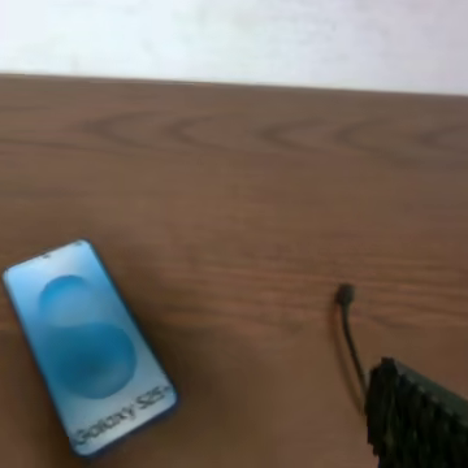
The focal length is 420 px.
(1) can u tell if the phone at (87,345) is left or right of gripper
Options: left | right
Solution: left
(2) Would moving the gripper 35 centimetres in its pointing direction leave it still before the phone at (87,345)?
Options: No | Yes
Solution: No
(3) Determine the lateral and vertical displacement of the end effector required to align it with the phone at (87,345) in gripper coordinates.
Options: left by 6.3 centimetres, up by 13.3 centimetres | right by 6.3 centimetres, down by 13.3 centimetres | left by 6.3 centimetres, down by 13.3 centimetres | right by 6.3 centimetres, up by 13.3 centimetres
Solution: left by 6.3 centimetres, down by 13.3 centimetres
